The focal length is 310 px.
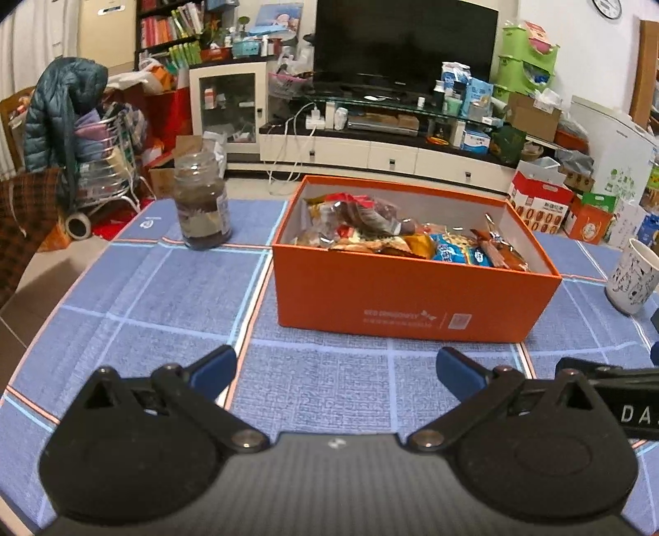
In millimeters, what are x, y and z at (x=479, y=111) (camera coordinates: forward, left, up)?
(1281, -704, 821)

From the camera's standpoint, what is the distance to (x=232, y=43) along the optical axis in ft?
4.091

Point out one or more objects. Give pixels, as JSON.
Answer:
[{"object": "glass jar", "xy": [202, 205]}]

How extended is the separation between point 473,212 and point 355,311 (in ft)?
0.734

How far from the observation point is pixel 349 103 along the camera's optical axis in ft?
4.563

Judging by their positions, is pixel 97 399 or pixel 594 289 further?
pixel 594 289

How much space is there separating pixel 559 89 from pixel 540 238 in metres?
1.814

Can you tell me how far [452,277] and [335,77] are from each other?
164.8 centimetres

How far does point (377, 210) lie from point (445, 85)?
145.7cm

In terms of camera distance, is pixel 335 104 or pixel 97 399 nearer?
pixel 97 399

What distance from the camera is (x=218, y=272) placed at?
379 millimetres

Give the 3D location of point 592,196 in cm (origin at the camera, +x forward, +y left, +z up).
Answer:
(120.9, -137.8, 42.0)

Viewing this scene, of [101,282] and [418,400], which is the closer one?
[418,400]

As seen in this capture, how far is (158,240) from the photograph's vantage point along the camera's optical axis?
1.390 ft

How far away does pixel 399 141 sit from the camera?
1381 millimetres

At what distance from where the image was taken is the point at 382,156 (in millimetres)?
1429

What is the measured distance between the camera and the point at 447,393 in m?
0.263

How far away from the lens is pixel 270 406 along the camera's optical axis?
24.5cm
